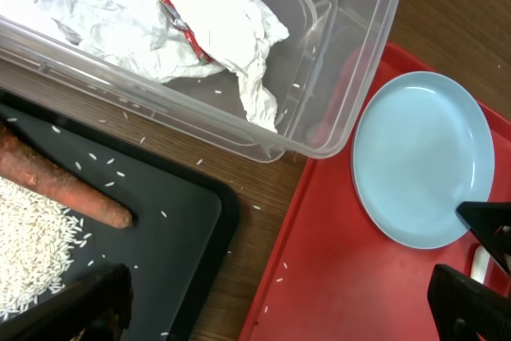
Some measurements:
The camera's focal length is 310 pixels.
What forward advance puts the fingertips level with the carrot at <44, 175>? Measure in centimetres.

The gripper's remaining advance to be level with the carrot at <44, 175> is 11.5 centimetres.

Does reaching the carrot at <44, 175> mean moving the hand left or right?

For alignment with the carrot at <44, 175>, the direction of travel is left.

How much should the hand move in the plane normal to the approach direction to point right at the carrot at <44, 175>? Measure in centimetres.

To center the carrot at <44, 175> on the tool axis, the gripper moves 16.3 centimetres left and 2.2 centimetres down.

